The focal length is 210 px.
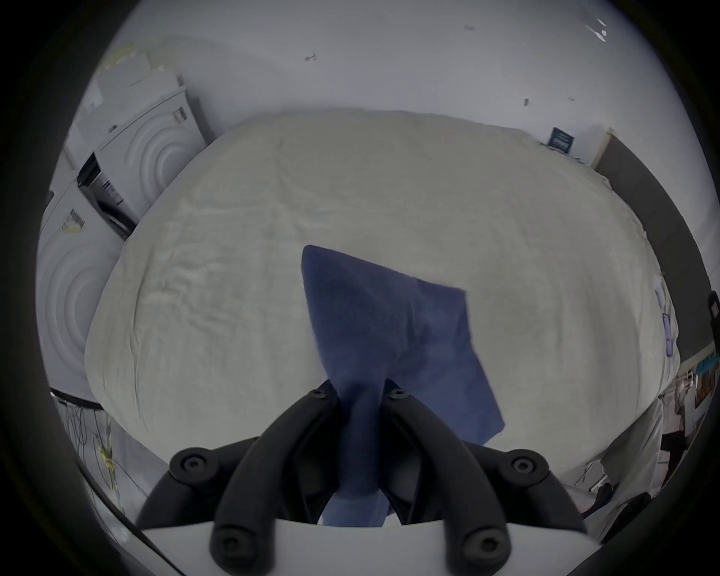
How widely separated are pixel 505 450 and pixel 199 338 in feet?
1.44

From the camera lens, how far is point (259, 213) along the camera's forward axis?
35.1cm

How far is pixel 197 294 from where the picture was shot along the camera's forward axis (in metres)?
0.28

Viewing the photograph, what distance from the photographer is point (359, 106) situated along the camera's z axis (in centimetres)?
71.9

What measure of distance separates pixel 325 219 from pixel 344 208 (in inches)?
1.57

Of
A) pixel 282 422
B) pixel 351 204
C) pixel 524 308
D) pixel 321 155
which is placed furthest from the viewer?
pixel 321 155

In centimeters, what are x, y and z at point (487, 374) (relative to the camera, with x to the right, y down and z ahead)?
(15.7, 10.7, 22.0)

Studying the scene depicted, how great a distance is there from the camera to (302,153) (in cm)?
45.7

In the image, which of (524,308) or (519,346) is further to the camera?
(524,308)

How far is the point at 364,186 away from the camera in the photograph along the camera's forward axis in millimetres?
375

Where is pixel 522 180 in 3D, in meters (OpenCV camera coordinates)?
(0.430, -0.288, 0.408)

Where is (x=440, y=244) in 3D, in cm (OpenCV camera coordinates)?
(12.2, -6.8, 30.7)

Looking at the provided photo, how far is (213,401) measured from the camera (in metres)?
0.20

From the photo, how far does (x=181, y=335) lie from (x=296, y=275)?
0.21 meters

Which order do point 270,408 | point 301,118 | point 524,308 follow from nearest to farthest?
point 270,408 < point 524,308 < point 301,118

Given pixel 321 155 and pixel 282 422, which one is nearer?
pixel 282 422

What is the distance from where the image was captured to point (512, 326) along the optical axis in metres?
0.24

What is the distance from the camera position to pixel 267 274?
0.29 m

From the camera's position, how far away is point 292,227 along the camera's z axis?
13.01 inches

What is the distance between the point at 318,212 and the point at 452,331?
0.28 m

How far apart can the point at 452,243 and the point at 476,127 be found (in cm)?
70.5

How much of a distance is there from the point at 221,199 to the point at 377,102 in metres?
0.79
